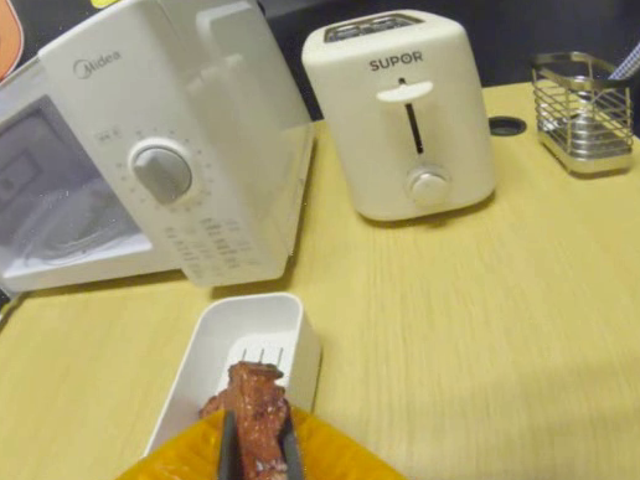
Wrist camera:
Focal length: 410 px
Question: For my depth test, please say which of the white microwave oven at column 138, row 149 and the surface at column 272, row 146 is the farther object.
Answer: The surface at column 272, row 146 is the farther one.

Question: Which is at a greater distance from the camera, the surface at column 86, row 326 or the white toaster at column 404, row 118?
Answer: It would be the surface at column 86, row 326.

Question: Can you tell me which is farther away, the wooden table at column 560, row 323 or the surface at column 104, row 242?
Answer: The surface at column 104, row 242 is the more distant one.

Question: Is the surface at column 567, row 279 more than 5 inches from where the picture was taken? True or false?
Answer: true

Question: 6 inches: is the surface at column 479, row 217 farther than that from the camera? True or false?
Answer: true

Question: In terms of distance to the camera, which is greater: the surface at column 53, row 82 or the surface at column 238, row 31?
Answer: The surface at column 238, row 31, it's more distant.

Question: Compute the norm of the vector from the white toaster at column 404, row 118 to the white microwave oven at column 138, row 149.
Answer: 7.2 inches or so.

